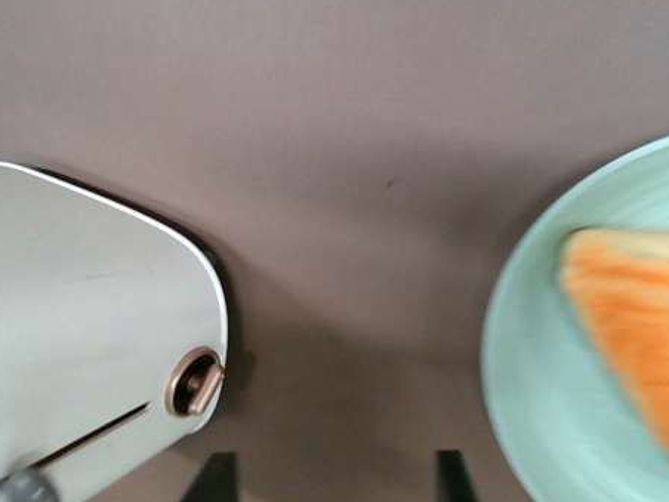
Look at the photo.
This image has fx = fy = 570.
the spot at (501, 218) → the copper-ringed knob @ (197, 384) length: 18.4 centimeters
point-to-point distance the spot at (281, 126)–the plate @ (546, 403): 19.0 centimeters
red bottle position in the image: no red bottle visible
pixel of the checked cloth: can't see any checked cloth
toaster in frame: 1
